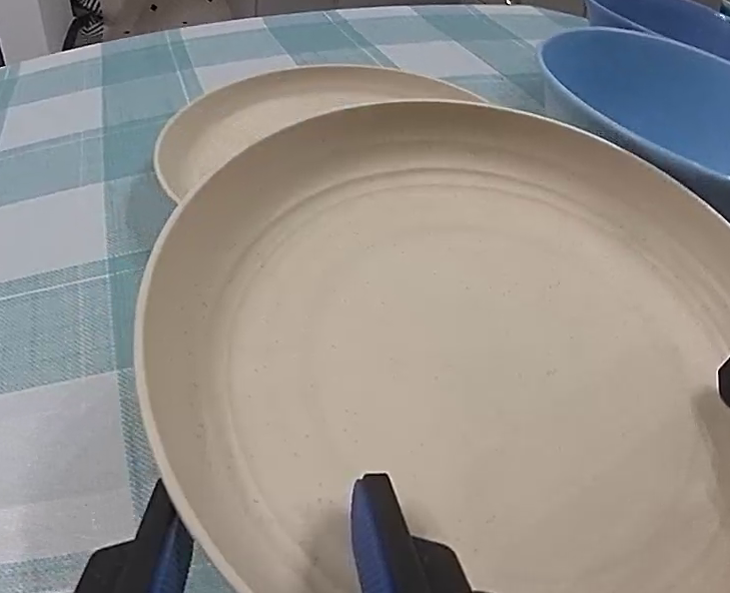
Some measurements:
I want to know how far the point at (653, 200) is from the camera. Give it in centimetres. 20.1
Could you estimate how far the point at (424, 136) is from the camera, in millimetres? 205
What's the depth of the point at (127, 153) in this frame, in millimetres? 347
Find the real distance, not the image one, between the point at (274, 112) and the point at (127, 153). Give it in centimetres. 9.4
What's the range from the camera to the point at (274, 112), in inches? 14.3
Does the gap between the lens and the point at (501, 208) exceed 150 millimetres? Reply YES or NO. YES
